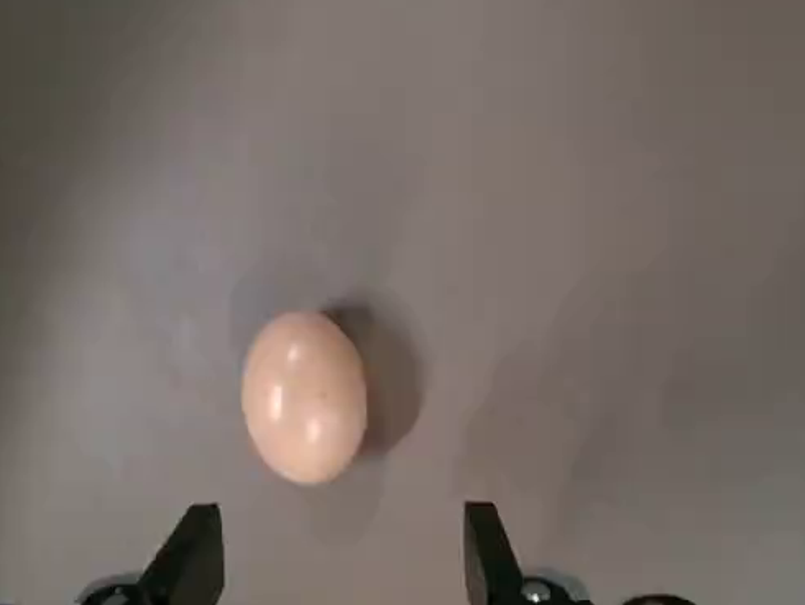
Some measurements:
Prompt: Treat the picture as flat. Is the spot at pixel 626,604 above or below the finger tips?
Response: below

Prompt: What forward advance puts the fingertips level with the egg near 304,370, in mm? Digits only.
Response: 56

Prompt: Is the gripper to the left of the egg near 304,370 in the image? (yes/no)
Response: no

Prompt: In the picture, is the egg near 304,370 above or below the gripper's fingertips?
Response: above

